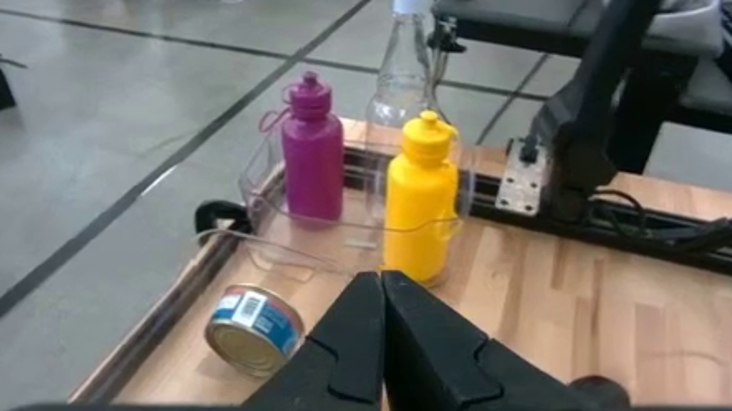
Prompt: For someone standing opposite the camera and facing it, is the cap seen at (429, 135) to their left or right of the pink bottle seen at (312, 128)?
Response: left

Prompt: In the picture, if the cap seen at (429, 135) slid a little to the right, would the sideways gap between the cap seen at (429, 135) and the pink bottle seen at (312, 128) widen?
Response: yes

